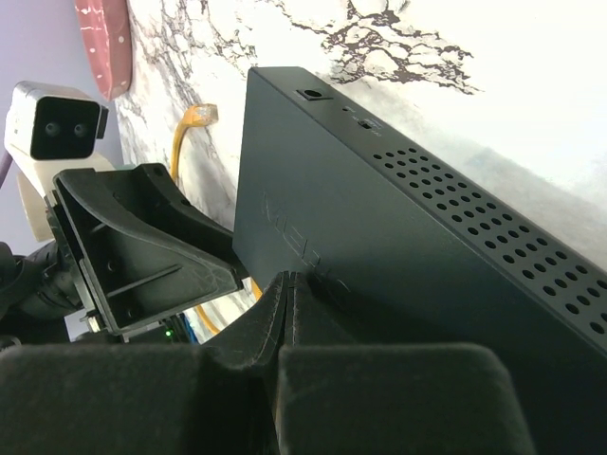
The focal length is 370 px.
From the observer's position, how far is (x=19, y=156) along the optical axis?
0.760 feet

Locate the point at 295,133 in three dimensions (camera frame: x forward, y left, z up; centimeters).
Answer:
(12.8, 0.4, 3.3)

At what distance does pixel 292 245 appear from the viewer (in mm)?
149

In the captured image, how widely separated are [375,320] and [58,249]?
226 mm

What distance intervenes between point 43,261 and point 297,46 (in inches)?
8.88

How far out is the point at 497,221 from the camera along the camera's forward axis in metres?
0.090

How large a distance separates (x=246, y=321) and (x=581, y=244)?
3.25 inches

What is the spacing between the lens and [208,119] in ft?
0.821

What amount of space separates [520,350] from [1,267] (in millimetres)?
292

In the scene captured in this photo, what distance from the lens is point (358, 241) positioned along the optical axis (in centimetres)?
11.4

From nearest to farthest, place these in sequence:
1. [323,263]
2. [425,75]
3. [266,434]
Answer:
[266,434] → [425,75] → [323,263]

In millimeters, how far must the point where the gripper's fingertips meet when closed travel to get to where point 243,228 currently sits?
50

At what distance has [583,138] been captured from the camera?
0.268 feet

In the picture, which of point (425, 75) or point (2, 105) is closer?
point (425, 75)

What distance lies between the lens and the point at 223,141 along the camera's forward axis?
0.808 ft

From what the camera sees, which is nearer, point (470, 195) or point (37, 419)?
point (37, 419)

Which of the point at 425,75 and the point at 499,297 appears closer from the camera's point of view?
the point at 499,297

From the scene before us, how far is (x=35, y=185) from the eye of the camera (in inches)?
9.11

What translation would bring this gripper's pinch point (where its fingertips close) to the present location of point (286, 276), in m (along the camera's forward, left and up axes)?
(-0.013, 0.001, 0.003)

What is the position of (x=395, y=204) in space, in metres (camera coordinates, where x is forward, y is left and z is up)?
(0.097, -0.023, 0.007)

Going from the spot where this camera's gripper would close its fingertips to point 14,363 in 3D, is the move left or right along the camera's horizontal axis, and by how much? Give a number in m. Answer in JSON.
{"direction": "left", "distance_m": 0.020}

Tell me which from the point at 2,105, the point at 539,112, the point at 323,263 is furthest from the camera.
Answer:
the point at 2,105

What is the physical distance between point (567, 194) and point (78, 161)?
274 mm

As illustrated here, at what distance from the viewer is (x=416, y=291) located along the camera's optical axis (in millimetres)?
97

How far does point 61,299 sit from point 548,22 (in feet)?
0.974

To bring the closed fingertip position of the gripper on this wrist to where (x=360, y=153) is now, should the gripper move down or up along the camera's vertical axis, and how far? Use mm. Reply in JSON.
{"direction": "up", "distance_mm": 41}

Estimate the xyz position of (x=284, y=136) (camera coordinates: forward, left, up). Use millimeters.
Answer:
(135, 8, 34)
